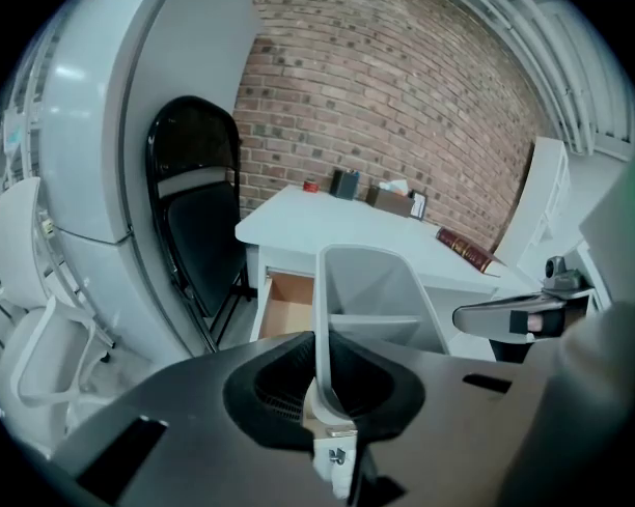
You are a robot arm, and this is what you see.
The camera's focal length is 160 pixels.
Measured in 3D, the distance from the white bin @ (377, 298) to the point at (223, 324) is 78.8 cm.
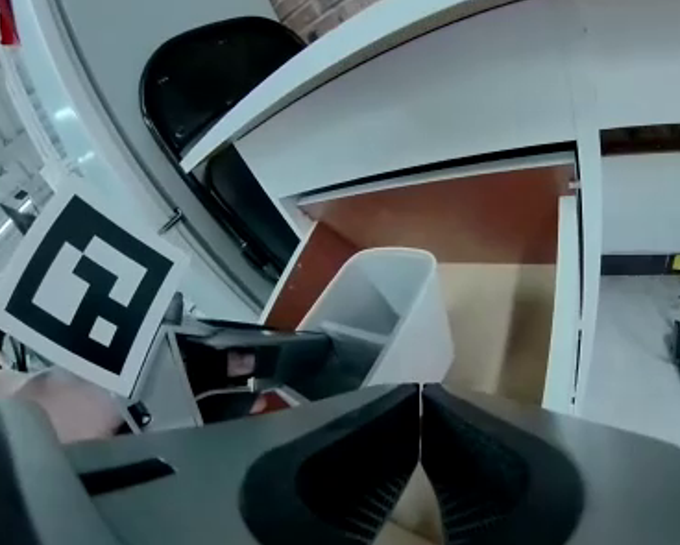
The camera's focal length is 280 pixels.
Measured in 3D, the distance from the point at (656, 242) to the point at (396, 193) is 79.9 cm.
